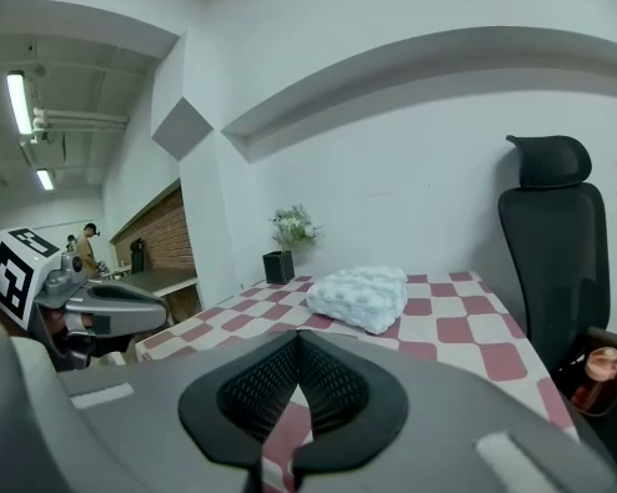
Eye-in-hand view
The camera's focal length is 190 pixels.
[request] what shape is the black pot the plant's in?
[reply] It's boxy with flat sides, a bit taller than it is wide.
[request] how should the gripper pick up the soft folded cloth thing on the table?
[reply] Pinch a good thick fold of it and lift slowly so it doesn't unfold.
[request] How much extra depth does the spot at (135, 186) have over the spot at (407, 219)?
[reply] 1030 millimeters
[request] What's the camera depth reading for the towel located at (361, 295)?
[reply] 361 millimeters
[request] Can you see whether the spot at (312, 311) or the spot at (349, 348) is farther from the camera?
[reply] the spot at (312, 311)
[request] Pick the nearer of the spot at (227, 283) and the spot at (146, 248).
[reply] the spot at (227, 283)
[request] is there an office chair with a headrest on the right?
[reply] Yes, there's a black one with a headrest by the table.
